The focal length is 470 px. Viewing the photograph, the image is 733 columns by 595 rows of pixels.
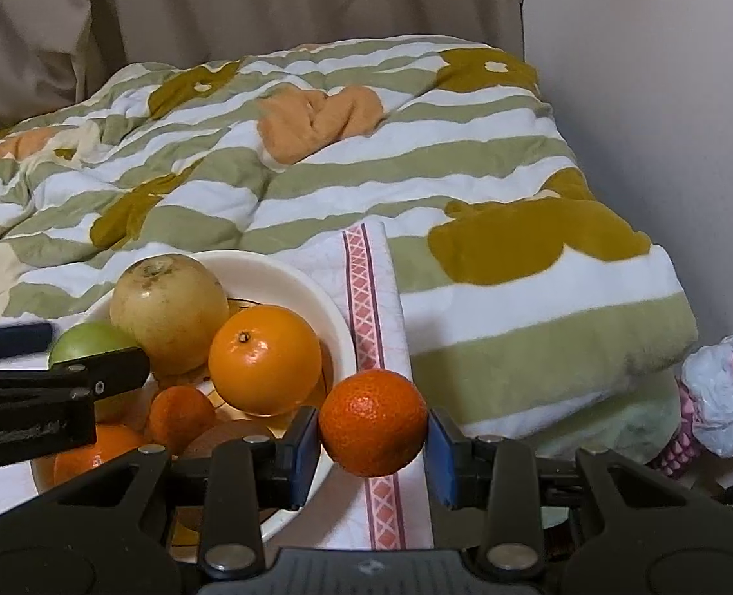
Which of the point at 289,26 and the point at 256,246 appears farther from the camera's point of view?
the point at 289,26

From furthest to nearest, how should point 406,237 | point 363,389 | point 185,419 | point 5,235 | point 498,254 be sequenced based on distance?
point 5,235 > point 406,237 > point 498,254 > point 185,419 > point 363,389

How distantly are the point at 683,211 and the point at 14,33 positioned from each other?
161.5 cm

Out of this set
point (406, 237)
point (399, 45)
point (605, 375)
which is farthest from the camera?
point (399, 45)

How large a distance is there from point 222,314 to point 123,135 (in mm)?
876

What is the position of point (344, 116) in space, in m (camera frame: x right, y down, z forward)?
(-0.038, -0.307, 0.780)

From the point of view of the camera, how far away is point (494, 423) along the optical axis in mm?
404

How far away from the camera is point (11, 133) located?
1.019m

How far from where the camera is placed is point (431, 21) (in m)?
1.195

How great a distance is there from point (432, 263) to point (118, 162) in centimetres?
70.4

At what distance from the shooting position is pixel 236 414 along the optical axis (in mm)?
256

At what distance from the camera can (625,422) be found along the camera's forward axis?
46.1 centimetres

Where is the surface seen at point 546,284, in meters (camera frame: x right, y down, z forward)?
(0.161, -0.012, 0.411)

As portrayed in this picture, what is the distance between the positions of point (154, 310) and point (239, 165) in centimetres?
50.8

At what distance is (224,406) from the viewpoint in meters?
0.260

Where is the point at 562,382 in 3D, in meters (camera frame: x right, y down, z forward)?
(0.173, 0.075, 0.396)

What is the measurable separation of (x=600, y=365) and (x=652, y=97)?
20.24 inches

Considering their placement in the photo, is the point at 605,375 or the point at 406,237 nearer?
the point at 605,375

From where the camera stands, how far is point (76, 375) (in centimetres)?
15.1

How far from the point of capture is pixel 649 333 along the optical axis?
0.380 meters

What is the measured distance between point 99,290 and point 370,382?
55.0 cm

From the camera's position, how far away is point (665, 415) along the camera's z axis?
1.545 ft

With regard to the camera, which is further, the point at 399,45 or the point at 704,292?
the point at 399,45
